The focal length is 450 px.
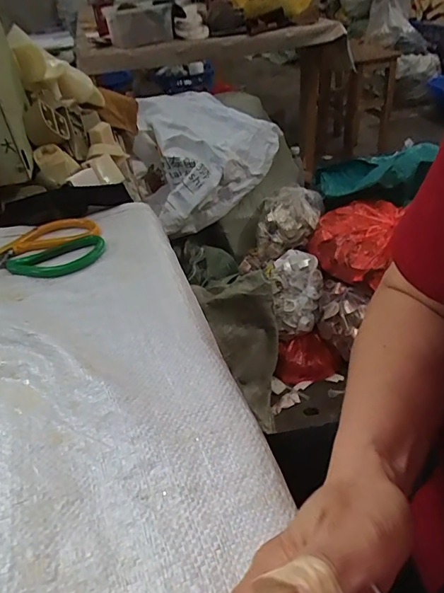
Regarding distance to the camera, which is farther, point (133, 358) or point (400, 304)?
point (133, 358)

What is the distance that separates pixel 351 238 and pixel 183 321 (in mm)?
887

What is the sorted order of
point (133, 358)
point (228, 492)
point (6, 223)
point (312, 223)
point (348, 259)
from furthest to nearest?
point (312, 223) > point (348, 259) > point (6, 223) > point (133, 358) > point (228, 492)

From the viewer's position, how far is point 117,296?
42.0 centimetres

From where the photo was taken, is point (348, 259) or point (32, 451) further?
point (348, 259)

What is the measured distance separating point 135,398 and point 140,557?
0.105 meters

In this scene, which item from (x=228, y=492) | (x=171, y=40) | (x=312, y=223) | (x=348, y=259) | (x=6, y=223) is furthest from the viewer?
(x=171, y=40)

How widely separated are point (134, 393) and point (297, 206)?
1091 mm

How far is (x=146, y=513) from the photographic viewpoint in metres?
0.260

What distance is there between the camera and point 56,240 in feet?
1.646

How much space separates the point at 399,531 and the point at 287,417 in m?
1.008

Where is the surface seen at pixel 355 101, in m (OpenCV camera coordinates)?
(0.709, -1.031, 2.368)

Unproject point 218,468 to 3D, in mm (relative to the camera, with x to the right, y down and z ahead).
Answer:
(-2, 107, 279)

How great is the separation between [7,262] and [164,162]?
2.976 ft

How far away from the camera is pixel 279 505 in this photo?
0.264 metres

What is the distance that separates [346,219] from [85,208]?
882mm

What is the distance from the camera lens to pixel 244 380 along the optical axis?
110.9 cm

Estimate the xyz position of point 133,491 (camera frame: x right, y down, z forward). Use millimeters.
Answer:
(-54, 118, 272)

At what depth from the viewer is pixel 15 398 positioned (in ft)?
1.098

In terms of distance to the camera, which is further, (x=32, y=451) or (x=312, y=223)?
(x=312, y=223)

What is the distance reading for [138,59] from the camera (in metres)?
1.443

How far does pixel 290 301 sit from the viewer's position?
117.7cm

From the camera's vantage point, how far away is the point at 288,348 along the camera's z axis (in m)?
1.204
